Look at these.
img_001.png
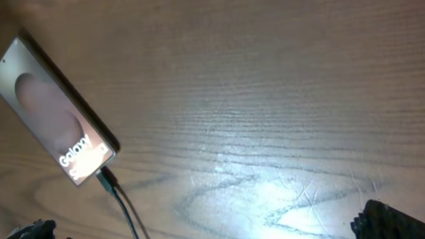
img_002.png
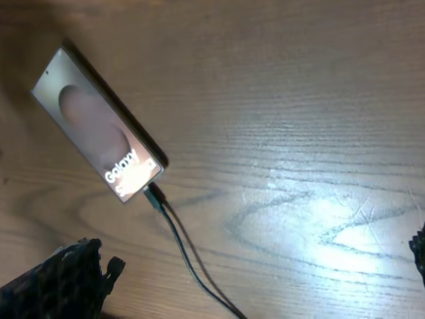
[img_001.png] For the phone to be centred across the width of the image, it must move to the right.
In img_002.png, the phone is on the left.
